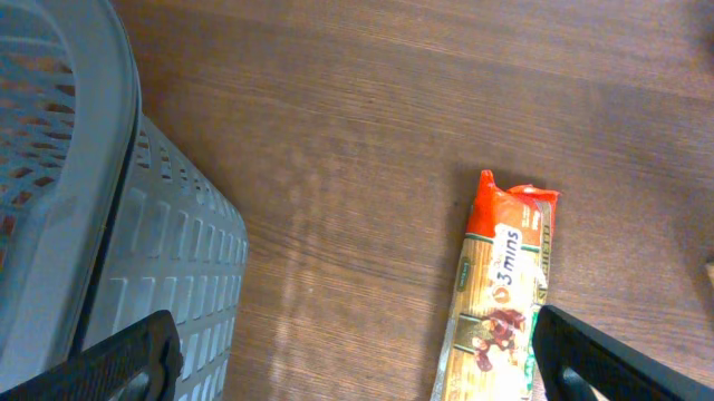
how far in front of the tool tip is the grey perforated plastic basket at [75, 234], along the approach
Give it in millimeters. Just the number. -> 27
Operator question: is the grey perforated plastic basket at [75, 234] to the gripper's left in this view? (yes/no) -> Yes
